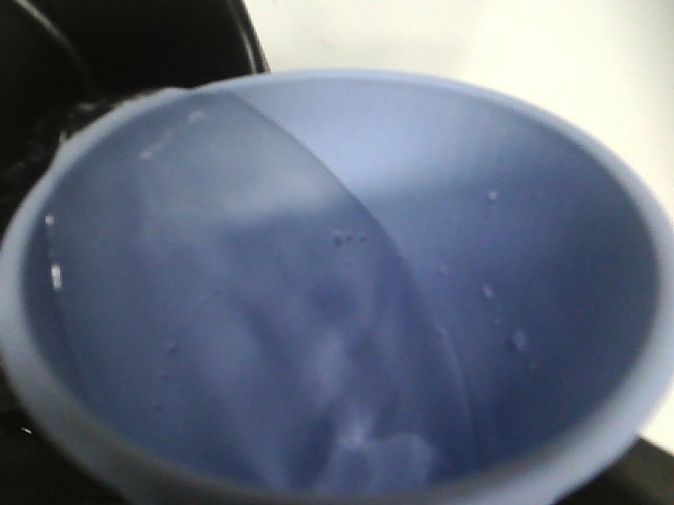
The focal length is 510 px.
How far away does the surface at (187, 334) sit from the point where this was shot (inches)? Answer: ~2.8 inches
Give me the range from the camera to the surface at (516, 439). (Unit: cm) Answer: ~7.6 centimetres
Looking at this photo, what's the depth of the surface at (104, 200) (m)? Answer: ~0.067 metres
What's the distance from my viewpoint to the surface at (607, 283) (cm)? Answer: ~7.3 centimetres
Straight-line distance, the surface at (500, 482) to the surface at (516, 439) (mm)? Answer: ~7 millimetres
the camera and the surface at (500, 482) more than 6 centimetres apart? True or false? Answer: true
